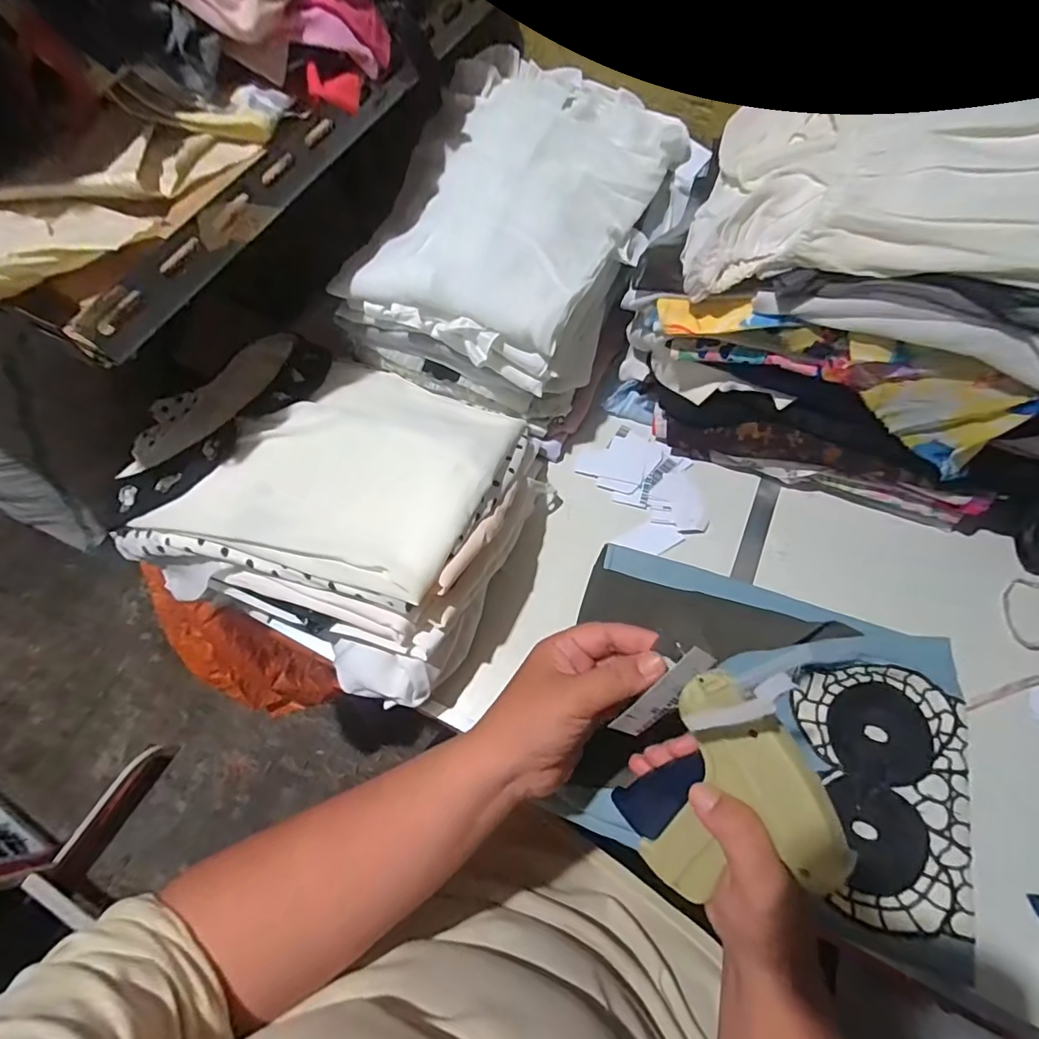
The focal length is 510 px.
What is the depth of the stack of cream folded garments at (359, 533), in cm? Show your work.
Opposite edges: (132, 518), (438, 687)
Physical size ≈ 30.0 cm
Size in the image = √((438 - 132)² + (687 - 518)²) = 350 px
Depth = focal length · physical size / size in the image = 510 · 30.0 / 350 = 43.7 cm
